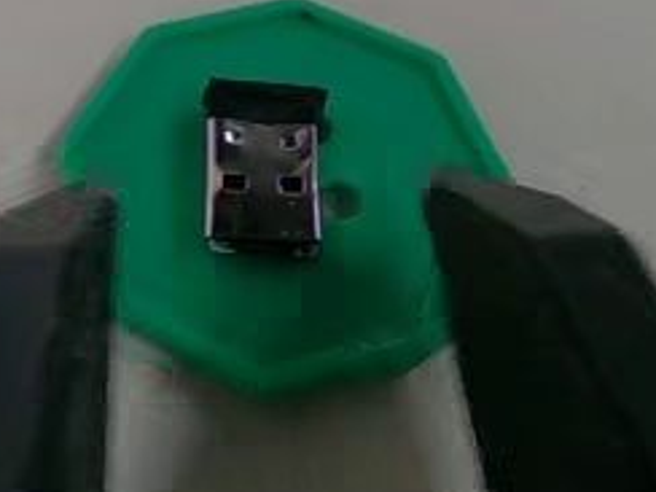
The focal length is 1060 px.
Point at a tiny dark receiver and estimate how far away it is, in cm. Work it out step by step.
Location: (264, 127)
Opposite edges: (208, 166), (318, 170)
Apparent size = sqrt((318 - 208)^2 + (170 - 166)^2) = 110 px
True size: about 1.2 cm
Depth = focal length * true size / apparent size = 1060 * 1.2 / 110 = 11.6 cm
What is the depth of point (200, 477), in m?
0.100
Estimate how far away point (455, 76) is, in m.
0.125
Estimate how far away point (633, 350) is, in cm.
6.6
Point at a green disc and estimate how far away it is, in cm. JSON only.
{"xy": [275, 329], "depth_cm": 10.6}
